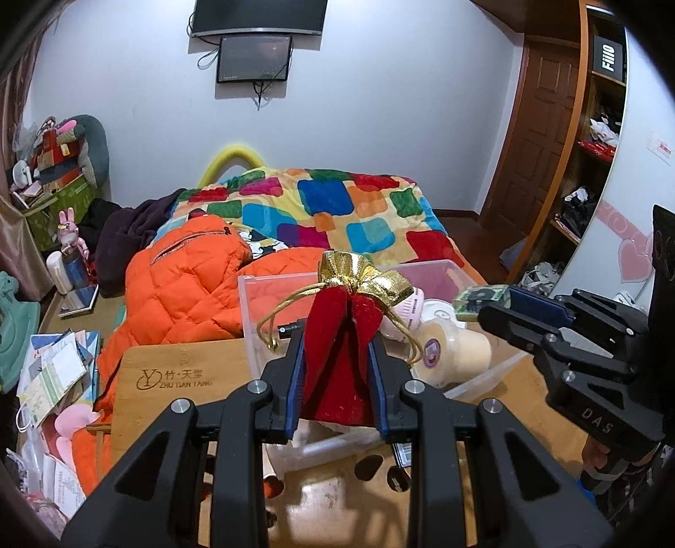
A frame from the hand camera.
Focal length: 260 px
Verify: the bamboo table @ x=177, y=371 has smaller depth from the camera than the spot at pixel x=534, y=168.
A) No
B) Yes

B) Yes

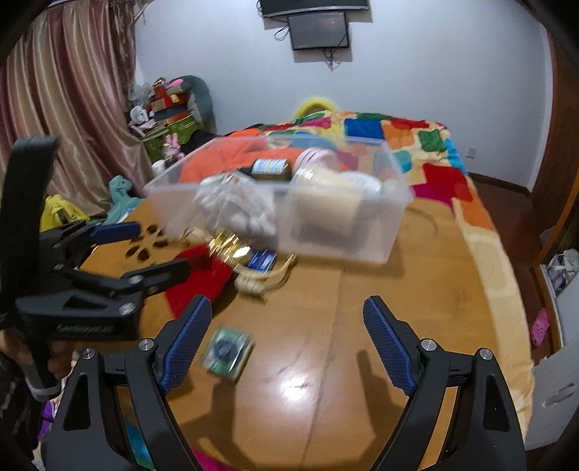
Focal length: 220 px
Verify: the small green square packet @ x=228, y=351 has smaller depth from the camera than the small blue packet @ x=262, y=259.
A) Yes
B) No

A) Yes

